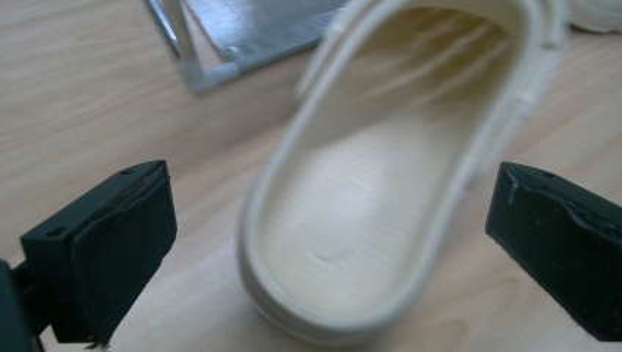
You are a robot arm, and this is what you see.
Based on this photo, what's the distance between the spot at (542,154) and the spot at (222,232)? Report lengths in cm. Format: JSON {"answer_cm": 20.9}
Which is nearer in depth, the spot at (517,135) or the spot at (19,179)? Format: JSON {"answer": "spot at (19,179)"}
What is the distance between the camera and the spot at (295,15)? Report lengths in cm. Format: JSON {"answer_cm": 26.0}
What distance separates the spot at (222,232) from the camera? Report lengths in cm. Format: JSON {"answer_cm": 17.6}
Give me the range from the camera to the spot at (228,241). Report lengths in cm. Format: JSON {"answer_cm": 17.4}
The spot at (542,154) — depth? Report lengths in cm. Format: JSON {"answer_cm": 20.8}
